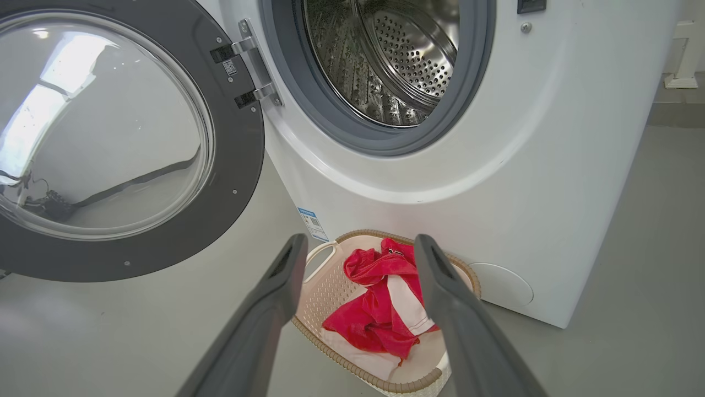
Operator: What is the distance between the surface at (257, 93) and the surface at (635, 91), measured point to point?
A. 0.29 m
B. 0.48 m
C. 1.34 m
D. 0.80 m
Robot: B
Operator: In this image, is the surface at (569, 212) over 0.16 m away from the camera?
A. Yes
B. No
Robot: A
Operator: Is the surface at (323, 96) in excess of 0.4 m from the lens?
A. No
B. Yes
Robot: B
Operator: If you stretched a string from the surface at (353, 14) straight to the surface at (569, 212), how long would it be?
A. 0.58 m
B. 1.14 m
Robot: A
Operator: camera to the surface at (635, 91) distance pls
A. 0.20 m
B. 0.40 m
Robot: A
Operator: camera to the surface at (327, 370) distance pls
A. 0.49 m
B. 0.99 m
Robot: A
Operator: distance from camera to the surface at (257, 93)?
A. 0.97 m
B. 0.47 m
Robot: B
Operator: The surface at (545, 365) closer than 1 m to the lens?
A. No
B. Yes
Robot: B
